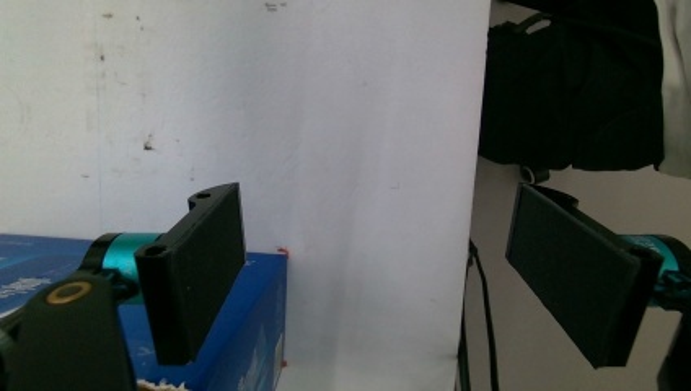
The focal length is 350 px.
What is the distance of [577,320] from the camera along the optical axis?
0.262 feet

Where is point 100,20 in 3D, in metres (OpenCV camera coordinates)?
(-0.186, -0.133, 0.267)

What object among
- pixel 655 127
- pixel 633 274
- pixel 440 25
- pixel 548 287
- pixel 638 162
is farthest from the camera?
pixel 638 162

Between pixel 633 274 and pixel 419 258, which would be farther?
pixel 419 258

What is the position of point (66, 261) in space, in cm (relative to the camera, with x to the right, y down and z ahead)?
(-18.4, 4.4, 23.1)

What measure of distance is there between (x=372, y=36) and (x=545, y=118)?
8.60 inches

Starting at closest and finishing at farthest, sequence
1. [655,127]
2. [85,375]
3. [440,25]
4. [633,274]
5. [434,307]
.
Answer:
[85,375] → [633,274] → [440,25] → [434,307] → [655,127]

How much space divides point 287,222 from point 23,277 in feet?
0.530

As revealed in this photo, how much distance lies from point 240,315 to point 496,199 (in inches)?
30.88

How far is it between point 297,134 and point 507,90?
0.241 metres

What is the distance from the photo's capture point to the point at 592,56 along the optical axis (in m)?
0.343

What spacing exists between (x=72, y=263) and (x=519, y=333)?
0.950 m

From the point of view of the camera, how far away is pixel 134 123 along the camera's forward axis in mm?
275

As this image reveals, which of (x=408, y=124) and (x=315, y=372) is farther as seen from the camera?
(x=315, y=372)

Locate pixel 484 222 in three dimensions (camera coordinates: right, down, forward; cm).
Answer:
(34.1, 6.7, 85.1)

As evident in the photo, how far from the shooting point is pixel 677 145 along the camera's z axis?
0.332 metres

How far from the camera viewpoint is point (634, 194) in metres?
0.820

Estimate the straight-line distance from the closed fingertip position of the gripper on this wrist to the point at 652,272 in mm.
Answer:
67

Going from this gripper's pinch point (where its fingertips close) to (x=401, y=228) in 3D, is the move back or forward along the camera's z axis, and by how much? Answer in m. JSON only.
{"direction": "forward", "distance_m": 0.163}

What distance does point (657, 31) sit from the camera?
0.319m

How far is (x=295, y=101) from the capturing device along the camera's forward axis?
0.881 ft

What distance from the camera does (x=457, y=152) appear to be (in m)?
0.268

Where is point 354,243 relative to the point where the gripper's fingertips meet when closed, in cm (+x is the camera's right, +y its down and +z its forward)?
(-0.2, 3.2, 16.5)

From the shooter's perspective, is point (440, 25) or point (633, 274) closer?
point (633, 274)

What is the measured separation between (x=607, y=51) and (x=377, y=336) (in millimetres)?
345

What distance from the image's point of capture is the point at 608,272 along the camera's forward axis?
71 millimetres

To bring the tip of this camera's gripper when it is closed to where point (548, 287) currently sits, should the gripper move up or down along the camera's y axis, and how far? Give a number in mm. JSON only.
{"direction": "down", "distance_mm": 17}
